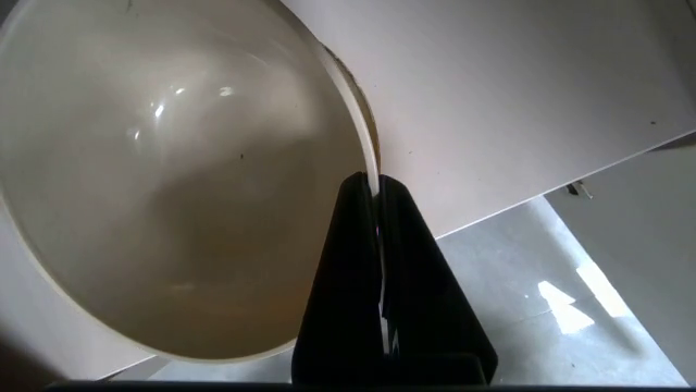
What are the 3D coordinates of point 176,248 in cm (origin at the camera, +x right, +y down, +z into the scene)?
(-8.5, 2.7, 17.9)

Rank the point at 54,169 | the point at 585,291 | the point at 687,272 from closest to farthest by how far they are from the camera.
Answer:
the point at 54,169 → the point at 687,272 → the point at 585,291

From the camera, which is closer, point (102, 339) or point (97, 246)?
point (97, 246)

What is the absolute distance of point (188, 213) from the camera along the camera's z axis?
0.183 meters

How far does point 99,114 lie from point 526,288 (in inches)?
23.58

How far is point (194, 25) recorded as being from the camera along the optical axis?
0.488 feet

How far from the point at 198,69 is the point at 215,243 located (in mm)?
85

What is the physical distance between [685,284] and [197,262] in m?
0.320

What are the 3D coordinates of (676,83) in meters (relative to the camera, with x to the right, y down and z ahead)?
(0.143, -0.048, 0.153)

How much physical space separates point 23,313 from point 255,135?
23.1 cm

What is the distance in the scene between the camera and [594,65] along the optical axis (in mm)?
162

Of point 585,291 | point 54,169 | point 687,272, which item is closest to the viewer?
point 54,169

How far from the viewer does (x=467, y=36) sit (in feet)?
0.582

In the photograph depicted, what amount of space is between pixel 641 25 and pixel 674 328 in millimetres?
319

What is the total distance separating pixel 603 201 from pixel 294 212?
0.254 m

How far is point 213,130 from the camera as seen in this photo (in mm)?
179

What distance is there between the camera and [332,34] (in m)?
0.196

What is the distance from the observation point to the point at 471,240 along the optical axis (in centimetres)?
57.8

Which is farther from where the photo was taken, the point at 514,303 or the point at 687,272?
the point at 514,303

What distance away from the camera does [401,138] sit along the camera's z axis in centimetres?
18.9

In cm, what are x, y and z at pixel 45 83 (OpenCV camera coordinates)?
(-12.0, -4.5, 14.2)

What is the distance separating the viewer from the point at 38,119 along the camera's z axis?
0.479 feet

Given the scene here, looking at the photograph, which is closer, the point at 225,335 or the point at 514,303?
the point at 225,335
